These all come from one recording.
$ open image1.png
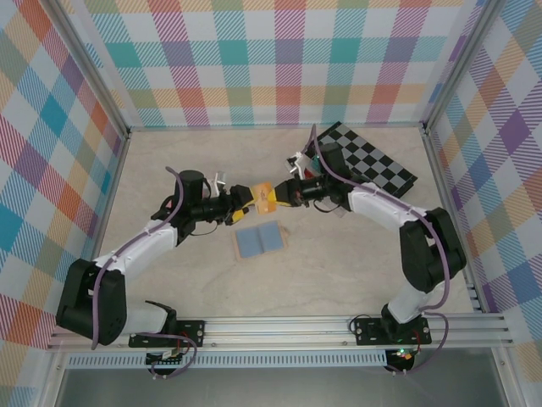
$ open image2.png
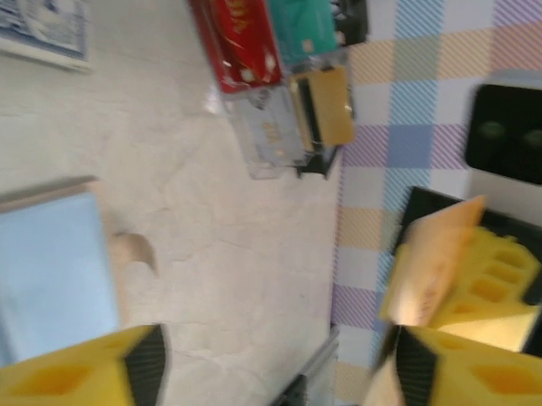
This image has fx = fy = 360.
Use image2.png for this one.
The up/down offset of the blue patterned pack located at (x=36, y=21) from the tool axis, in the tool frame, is 7.9 cm up.
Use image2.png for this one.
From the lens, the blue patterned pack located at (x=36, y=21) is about 17.1 cm away.
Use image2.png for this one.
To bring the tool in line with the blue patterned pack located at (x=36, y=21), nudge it left.
